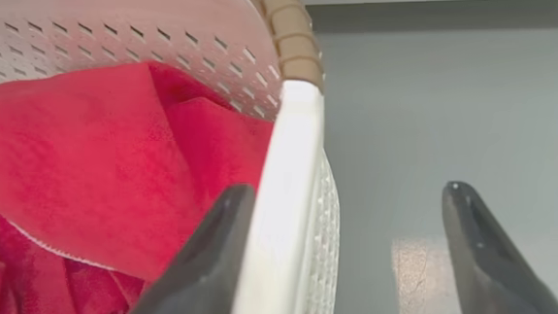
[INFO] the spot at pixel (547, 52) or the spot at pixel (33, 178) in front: the spot at pixel (33, 178)
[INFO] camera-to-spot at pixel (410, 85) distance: 27.7 centimetres
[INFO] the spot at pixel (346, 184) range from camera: 26.5 centimetres
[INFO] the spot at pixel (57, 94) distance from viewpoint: 21.9 centimetres
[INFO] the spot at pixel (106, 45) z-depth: 24.6 centimetres
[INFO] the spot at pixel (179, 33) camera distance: 21.9 centimetres
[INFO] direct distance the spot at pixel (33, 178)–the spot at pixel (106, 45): 7.9 centimetres
